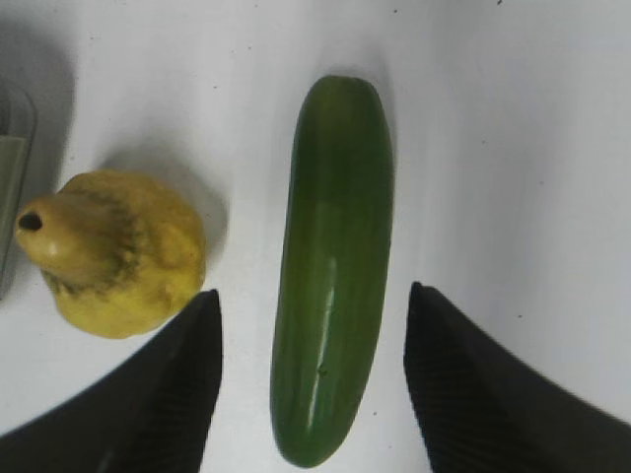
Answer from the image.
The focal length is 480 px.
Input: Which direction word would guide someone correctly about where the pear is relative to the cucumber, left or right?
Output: left
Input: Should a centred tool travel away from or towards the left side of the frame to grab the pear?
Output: towards
